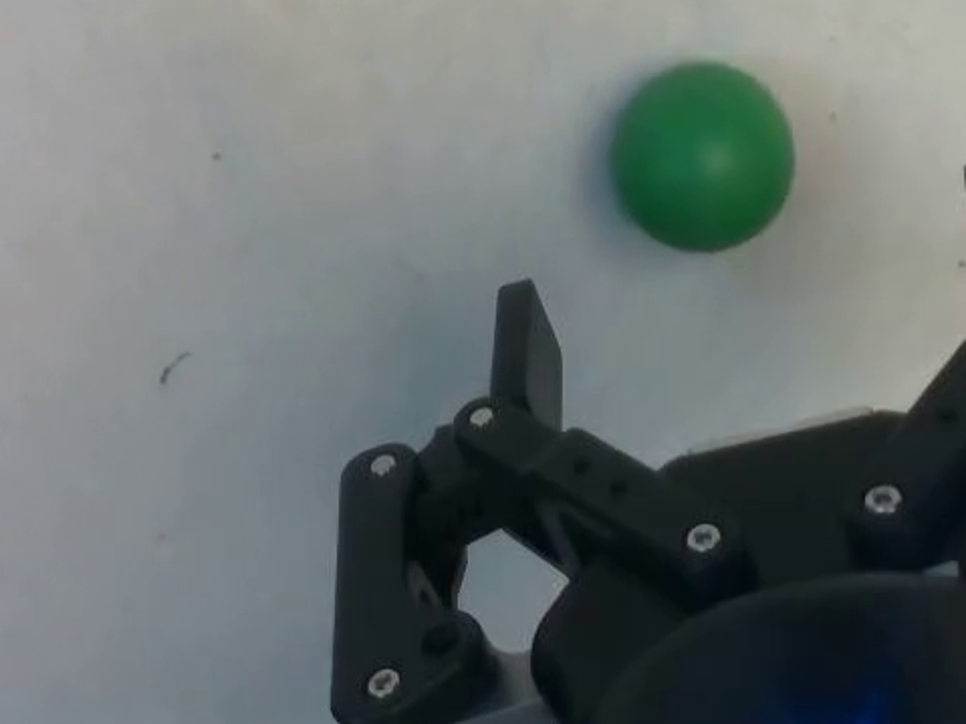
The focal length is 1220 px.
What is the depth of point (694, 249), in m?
0.294
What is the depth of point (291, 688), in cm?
44.7
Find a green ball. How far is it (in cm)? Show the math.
Location: (704, 152)
Edges: (702, 63), (702, 249)
Size in pixels = 249 − 63 = 186 px
Real size ≈ 4.2 cm
Distance from the camera = focal length × real size ÷ size in pixels = 1220 × 4.2 ÷ 186 = 27.5 cm
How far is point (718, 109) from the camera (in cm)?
27.6
